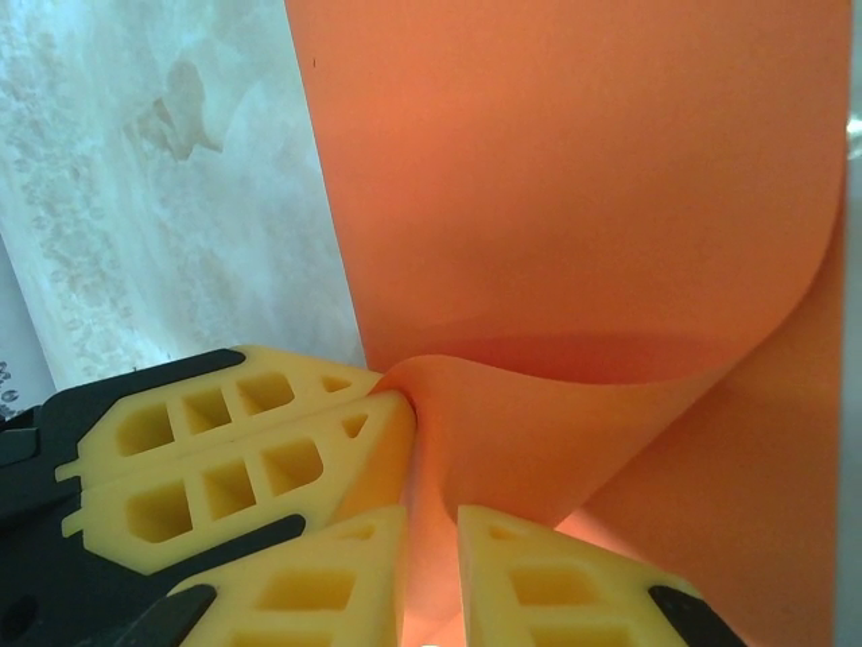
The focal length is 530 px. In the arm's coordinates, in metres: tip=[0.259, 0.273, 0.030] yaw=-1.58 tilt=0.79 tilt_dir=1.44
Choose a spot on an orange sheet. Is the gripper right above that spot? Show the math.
Orange sheet: at (585, 194)
Where the gripper would land: (455, 514)
Offset right in the image ≈ 0.012 m
Offset up in the image ≈ 0.057 m
Image right, in the arm's axes = (cos(yaw), sin(yaw)) = (cos(-1.58), sin(-1.58)) = (-0.009, -1.000)
Image up, in the arm's axes = (-sin(yaw), cos(yaw)) = (1.000, -0.009)
Move = offset right × image right + offset up × image up = 0.012 × (-0.009, -1.000) + 0.057 × (1.000, -0.009) = (0.057, -0.013) m
New position = tip + move = (0.259, 0.273) + (0.057, -0.013) = (0.316, 0.260) m
Length of the move = √(0.057² + (-0.013)²) = 0.058 m
Lined up (within 0.02 m)? 0.058 ≥ 0.02, so no
